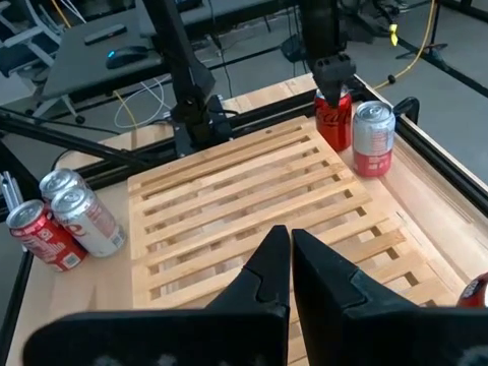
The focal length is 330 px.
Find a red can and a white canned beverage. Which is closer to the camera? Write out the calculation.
Red can: pixel (332, 117), depth ≈ 56.8 cm
White canned beverage: pixel (81, 214), depth ≈ 49.6 cm
Depths: 49.6 < 56.8
Closer to the camera: white canned beverage
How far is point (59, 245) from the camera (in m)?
0.515
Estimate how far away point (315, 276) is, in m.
0.074
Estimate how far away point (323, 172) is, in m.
0.378
